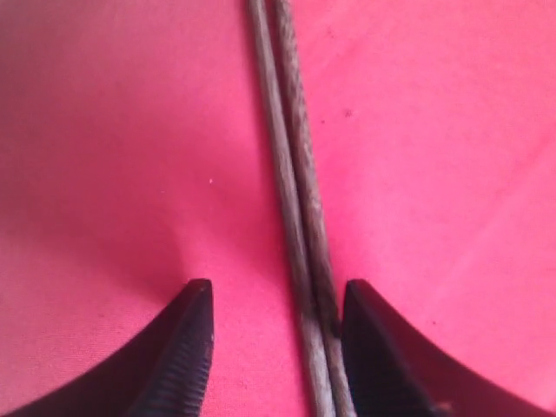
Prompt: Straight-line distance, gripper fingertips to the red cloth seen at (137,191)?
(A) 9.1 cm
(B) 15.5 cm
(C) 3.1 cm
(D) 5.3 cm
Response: (D)

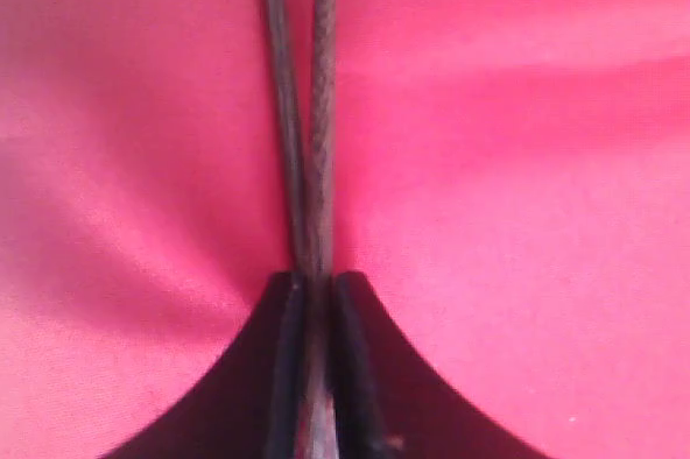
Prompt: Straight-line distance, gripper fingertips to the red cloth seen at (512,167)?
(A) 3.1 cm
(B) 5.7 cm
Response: (B)

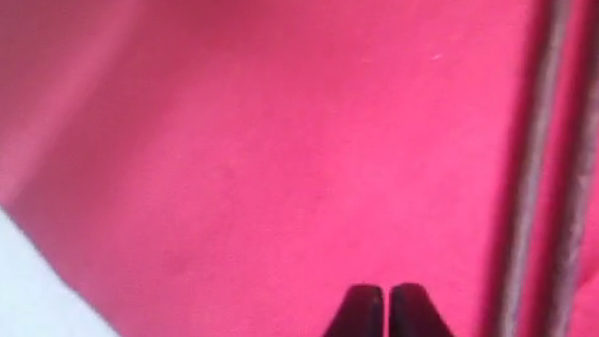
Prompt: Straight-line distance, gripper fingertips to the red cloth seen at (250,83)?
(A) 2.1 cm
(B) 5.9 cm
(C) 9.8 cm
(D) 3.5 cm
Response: (C)

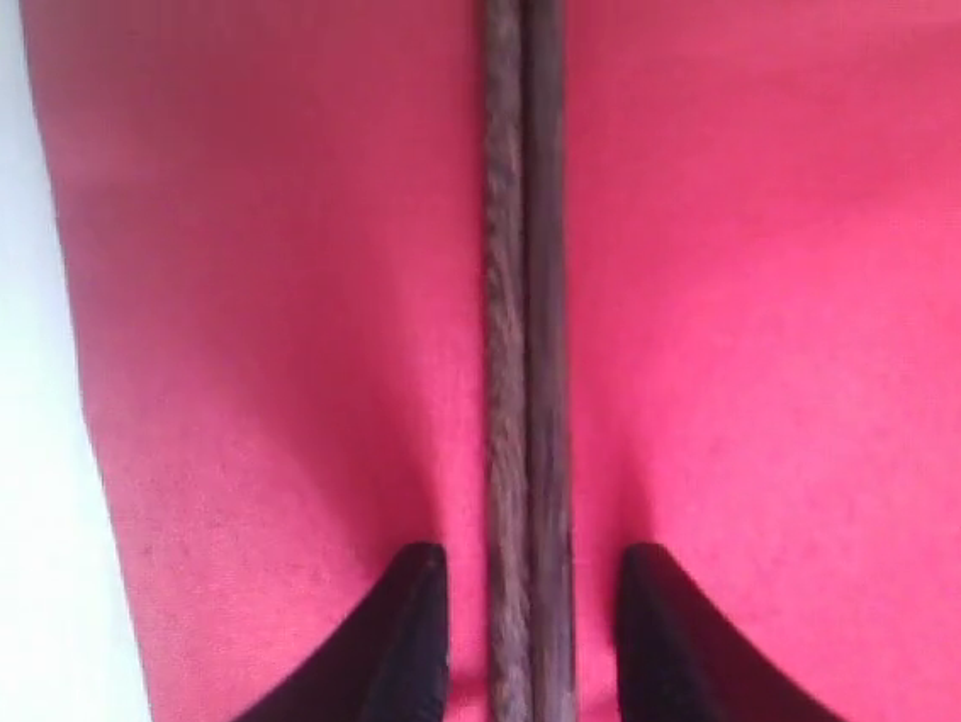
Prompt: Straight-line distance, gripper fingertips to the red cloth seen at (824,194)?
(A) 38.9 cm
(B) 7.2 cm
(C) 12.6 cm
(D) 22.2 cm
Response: (B)

